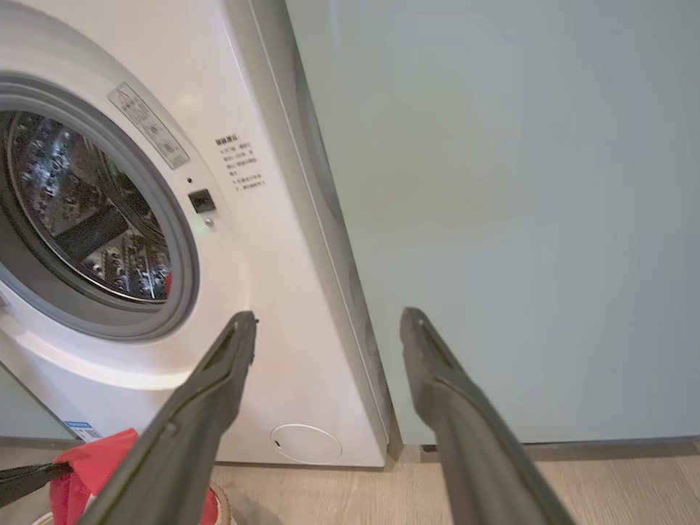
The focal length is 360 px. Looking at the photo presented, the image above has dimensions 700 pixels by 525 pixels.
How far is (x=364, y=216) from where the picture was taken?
326 mm

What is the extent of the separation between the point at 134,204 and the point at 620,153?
81.8 cm

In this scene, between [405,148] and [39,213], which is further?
[39,213]

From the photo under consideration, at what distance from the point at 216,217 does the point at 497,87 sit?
0.894 ft

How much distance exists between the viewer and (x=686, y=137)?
0.267 meters

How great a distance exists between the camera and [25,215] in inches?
18.55

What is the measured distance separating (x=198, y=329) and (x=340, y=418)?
8.92 inches

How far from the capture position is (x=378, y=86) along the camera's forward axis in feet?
0.877

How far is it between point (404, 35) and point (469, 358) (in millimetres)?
324

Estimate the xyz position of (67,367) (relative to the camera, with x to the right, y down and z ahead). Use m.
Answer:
(-0.439, 0.163, 0.514)

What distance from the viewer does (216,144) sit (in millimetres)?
294

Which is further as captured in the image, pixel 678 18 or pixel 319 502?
pixel 319 502

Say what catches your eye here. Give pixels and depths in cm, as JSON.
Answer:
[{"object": "flat pale teal cabinet", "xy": [515, 181], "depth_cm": 29.7}, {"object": "steel perforated drum", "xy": [78, 211], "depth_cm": 60.1}]

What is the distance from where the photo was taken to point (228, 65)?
10.26 inches

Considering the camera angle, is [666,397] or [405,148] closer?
[405,148]

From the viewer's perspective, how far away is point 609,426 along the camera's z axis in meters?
0.446

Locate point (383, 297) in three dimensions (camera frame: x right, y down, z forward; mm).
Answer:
(35, 37, 372)

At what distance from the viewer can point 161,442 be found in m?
0.060
